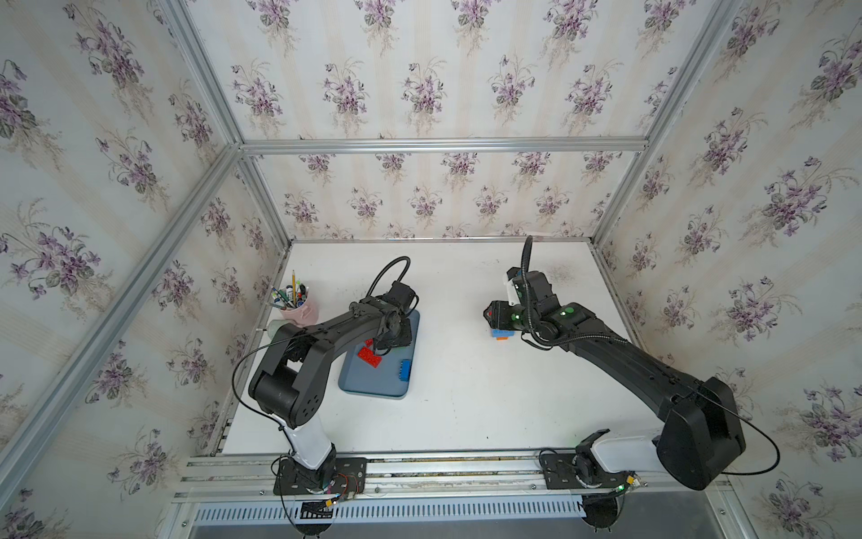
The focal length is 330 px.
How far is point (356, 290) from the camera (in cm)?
109.5
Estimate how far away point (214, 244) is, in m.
0.895
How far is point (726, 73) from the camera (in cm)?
75.2
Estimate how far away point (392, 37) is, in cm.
79.7
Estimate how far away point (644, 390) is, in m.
0.474
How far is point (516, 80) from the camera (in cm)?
87.3
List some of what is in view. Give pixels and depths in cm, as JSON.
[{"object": "pink pen holder cup", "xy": [297, 314], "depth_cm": 92.7}, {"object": "aluminium base rail", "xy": [490, 491], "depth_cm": 73.4}]
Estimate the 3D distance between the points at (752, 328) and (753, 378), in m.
0.107
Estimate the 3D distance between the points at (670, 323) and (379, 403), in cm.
84.4
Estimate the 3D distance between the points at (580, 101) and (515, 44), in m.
0.244
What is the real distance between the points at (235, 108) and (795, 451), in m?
1.475
